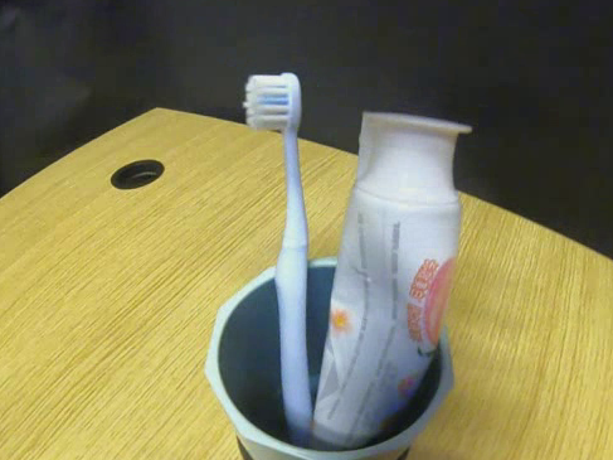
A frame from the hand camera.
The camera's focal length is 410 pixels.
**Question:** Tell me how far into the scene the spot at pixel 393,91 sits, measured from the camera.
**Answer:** Roughly 36.1 centimetres from the viewpoint.

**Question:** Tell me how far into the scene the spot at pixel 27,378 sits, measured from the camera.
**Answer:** Roughly 23.5 centimetres from the viewpoint.

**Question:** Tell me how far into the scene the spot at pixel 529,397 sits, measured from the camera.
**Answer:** Roughly 21.6 centimetres from the viewpoint.

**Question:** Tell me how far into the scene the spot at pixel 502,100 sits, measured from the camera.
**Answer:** Roughly 30.5 centimetres from the viewpoint.

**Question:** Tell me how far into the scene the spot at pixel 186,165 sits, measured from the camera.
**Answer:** Roughly 46.2 centimetres from the viewpoint.

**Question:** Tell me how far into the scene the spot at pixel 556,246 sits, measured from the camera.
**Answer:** Roughly 33.6 centimetres from the viewpoint.

